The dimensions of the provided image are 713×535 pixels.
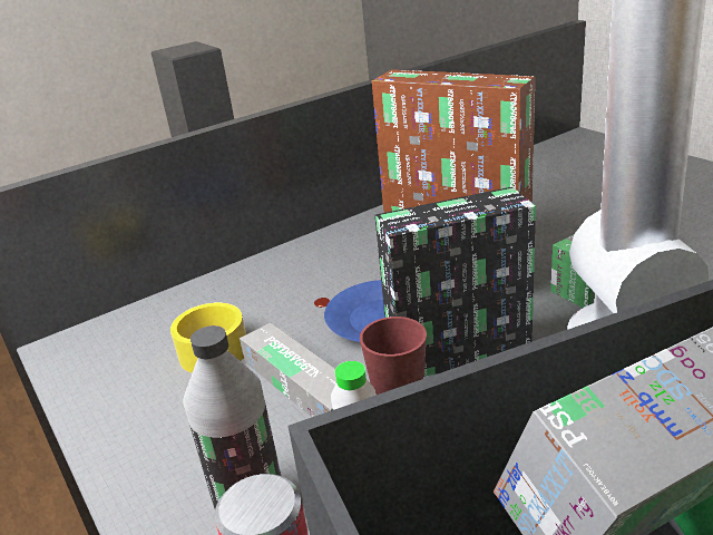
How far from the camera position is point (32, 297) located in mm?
956

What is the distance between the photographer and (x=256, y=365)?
856 millimetres

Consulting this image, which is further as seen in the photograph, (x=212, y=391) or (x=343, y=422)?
(x=212, y=391)

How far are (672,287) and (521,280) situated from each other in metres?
0.157

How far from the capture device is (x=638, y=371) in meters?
0.398

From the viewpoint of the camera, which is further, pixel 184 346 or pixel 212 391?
pixel 184 346

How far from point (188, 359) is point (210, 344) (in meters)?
0.312

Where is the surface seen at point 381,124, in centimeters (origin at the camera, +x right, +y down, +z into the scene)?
(3.3, -19.1, 92.4)

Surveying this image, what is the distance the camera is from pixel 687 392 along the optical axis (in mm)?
391

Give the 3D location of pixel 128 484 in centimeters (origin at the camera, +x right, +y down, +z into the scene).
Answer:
(-23.8, 22.6, 72.3)

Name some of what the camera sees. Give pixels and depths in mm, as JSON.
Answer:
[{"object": "box", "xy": [291, 368], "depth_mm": 802}, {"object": "cup", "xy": [393, 342], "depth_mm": 764}, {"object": "bottle", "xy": [227, 415], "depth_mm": 585}]

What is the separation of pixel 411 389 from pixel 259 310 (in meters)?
0.548

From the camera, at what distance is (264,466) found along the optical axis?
2.069 ft

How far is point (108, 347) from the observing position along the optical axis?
0.948 meters

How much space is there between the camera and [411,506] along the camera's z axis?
1.699 feet

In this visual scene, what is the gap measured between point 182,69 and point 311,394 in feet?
3.285

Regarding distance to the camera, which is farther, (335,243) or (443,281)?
(335,243)

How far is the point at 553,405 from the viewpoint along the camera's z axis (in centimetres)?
37.8
